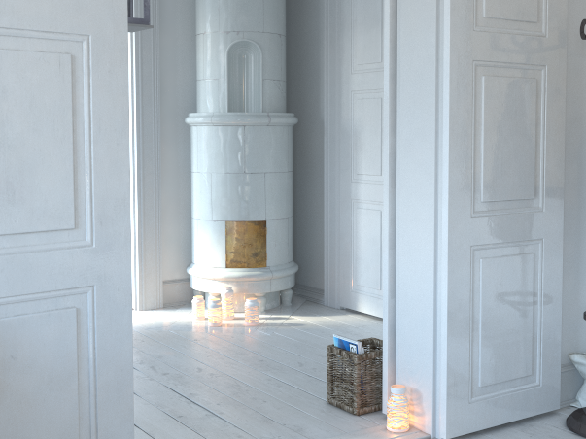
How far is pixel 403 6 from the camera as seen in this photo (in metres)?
3.42

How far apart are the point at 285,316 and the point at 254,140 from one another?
118 centimetres

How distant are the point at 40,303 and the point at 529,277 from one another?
202cm

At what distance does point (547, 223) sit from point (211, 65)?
286 cm

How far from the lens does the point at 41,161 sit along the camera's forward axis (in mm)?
2381

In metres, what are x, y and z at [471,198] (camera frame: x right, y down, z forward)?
(0.70, -0.08, 3.33)

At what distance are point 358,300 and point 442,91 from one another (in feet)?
8.80

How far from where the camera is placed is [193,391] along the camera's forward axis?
13.3ft

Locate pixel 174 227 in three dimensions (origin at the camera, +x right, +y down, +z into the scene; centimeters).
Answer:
(-83, 6, 608)

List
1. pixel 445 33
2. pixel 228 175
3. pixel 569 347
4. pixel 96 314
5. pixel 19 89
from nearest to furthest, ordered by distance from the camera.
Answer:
pixel 19 89, pixel 96 314, pixel 445 33, pixel 569 347, pixel 228 175

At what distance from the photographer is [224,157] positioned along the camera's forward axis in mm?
5663

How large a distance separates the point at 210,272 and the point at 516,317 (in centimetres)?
267

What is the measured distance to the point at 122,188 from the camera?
256 centimetres

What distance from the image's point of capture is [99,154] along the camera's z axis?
8.19 ft

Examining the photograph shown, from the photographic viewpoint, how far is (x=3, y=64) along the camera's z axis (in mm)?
2290

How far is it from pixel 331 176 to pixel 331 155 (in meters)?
0.14

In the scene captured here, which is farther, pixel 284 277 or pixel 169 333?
pixel 284 277

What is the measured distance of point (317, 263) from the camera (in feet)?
20.5

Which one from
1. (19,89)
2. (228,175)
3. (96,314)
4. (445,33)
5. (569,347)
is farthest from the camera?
(228,175)

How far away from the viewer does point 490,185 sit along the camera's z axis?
11.1 ft

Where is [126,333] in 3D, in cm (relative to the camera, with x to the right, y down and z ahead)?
(-50, 34, 261)

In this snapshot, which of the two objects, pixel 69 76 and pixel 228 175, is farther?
pixel 228 175

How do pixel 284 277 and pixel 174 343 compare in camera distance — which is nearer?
pixel 174 343
